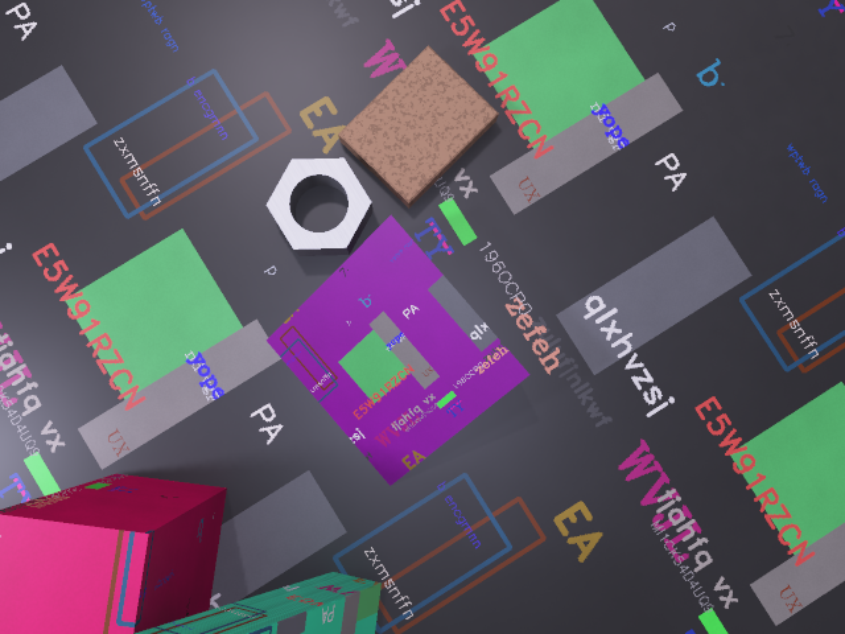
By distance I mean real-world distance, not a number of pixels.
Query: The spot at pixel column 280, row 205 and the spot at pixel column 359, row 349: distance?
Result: 2.7 inches.
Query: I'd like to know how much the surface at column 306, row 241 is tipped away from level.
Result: 0°.
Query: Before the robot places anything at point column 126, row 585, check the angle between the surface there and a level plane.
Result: 0°.
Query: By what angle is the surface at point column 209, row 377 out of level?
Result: 0°.
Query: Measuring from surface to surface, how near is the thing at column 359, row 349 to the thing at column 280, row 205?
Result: 0.2 inches.
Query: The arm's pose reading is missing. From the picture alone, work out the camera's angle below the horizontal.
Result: 86°.
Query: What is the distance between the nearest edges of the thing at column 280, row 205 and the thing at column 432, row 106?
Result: 0.3 inches.
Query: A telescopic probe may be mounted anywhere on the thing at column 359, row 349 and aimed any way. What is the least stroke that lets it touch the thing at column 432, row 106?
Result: 0.5 inches.
